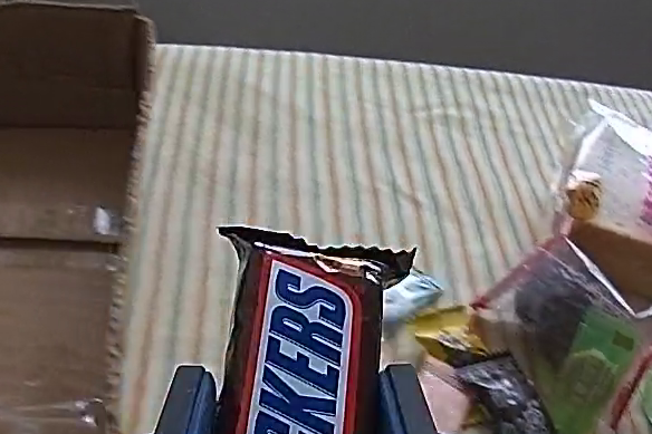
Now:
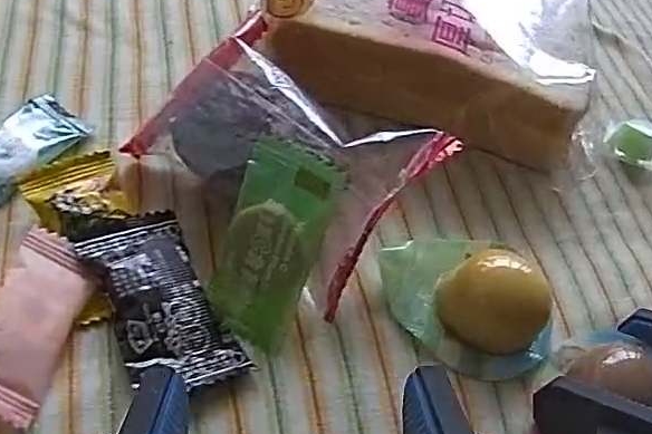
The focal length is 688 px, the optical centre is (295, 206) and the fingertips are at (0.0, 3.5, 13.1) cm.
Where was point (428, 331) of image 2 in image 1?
out of view
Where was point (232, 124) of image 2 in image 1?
[564, 296]
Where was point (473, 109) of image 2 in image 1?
out of view
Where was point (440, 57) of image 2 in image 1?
out of view
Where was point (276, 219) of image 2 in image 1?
[599, 362]
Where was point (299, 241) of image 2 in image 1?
[613, 377]
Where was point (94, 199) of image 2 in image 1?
[464, 339]
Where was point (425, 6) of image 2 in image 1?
out of view
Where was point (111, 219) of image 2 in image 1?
[476, 354]
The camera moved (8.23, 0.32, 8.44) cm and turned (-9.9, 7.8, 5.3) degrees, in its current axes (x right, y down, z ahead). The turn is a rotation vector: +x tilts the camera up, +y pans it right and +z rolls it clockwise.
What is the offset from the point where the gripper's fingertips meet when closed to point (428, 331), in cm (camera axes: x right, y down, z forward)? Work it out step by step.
Same point in image 1: out of view, so can't triangulate
Depth by eye ≈ 16.8 cm
Right of the camera = (x − centre x) × depth ÷ focal length = (428 − 295) × 16.8 ÷ 688 = 3.2 cm
Down from the camera = (y − centre y) × depth ÷ focal length = (331 − 206) × 16.8 ÷ 688 = 3.1 cm
Offset = (right, down, depth) − fingertips = (3.2, 3.1, 16.8) − (0.0, 3.5, 13.1) = (3.2, -0.4, 3.7) cm
Between the fingers? no
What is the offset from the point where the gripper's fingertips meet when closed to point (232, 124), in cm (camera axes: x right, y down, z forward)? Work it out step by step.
Same point in image 1: (564, 296)
Lens distortion: too large to triangulate
Depth by eye ≈ 16.5 cm
Right of the camera = (x − centre x) × depth ÷ focal length = (232 − 295) × 16.5 ÷ 688 = -1.5 cm
Down from the camera = (y − centre y) × depth ÷ focal length = (124 − 206) × 16.5 ÷ 688 = -2.0 cm
Offset = (right, down, depth) − fingertips = (-1.5, -2.0, 16.5) − (0.0, 3.5, 13.1) = (-1.5, -5.5, 3.4) cm
Between the fingers? no
